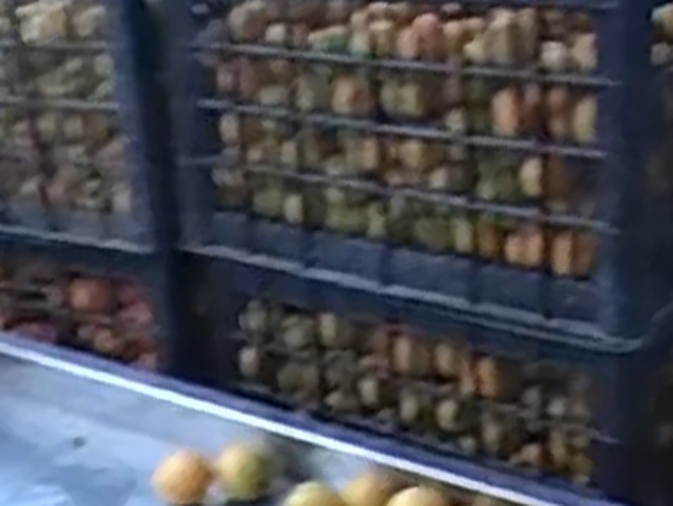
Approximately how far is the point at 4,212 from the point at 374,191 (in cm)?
48.5

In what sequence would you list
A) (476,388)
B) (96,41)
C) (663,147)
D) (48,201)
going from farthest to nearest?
(48,201) → (96,41) → (476,388) → (663,147)

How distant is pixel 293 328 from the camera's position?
3.910 feet

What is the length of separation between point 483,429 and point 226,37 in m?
0.403

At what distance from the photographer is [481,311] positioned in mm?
1033

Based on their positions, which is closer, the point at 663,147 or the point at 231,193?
the point at 663,147

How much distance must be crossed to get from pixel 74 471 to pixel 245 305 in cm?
21.9

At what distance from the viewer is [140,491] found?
1093 mm

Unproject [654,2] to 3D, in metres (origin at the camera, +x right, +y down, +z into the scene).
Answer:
(0.228, -0.180, 0.892)

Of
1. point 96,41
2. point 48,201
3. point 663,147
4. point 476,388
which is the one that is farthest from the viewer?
point 48,201

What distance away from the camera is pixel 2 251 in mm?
1368

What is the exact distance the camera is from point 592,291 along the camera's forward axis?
3.125ft

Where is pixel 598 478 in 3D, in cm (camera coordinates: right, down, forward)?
(21.9, 18.9, 103.6)

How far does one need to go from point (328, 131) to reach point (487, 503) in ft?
1.091

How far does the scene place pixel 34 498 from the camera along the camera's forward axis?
109.7cm

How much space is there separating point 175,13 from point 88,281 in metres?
0.332

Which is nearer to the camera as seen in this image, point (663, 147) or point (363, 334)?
point (663, 147)

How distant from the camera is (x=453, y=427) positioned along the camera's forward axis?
3.635ft

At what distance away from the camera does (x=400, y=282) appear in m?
1.072

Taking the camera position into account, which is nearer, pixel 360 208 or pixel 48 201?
pixel 360 208

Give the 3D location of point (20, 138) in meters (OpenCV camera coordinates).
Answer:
(-0.318, -0.115, 1.297)

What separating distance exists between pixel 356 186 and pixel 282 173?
78mm

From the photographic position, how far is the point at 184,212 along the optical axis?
1200mm
